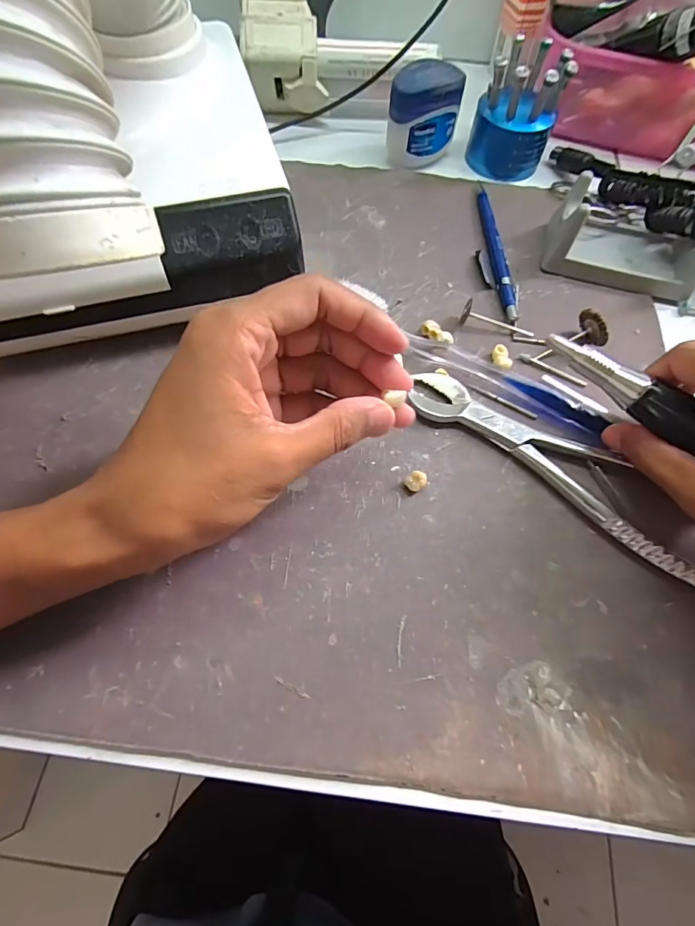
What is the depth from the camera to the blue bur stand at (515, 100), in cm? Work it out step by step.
Edges: (548, 38), (490, 180)
Actual size across the view ≈ 11.5 cm
Size in pixels = √((548 − 490)² + (180 − 38)²) = 153 px
Focal length ≈ 440 px
Distance from the camera = focal length × actual size ÷ size in pixels = 440 × 11.5 ÷ 153 = 33.1 cm
